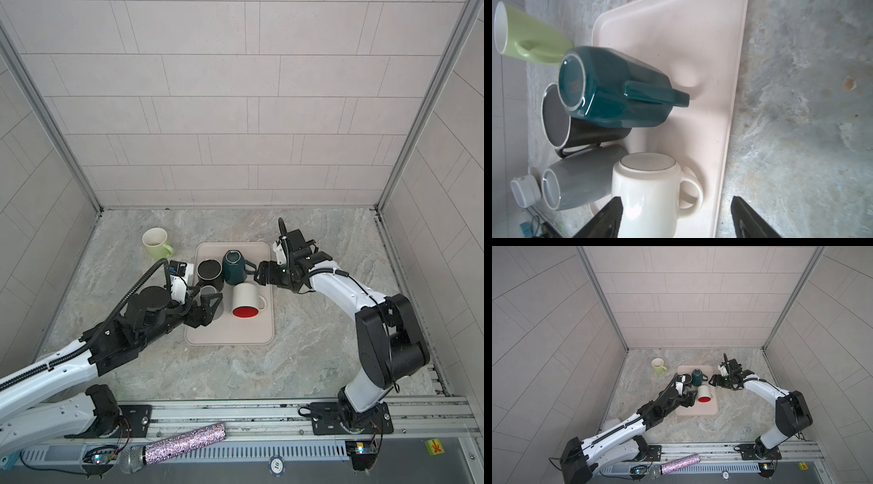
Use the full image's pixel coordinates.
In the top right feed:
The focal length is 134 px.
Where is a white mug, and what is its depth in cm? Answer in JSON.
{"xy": [648, 190], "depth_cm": 13.6}
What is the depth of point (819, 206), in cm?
13.4
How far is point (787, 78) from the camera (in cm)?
14.2
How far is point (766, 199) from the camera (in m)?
0.155
